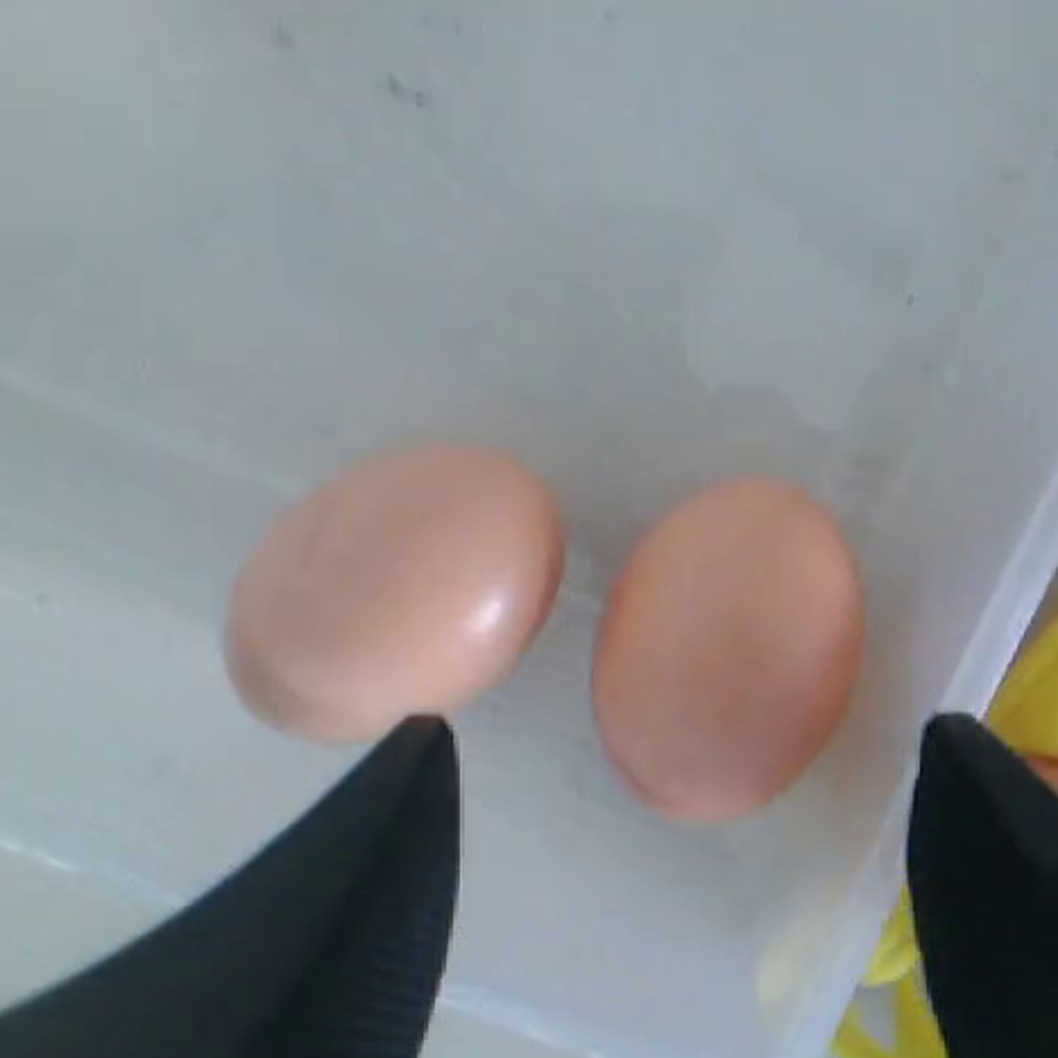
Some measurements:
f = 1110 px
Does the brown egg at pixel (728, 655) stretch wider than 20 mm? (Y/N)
Y

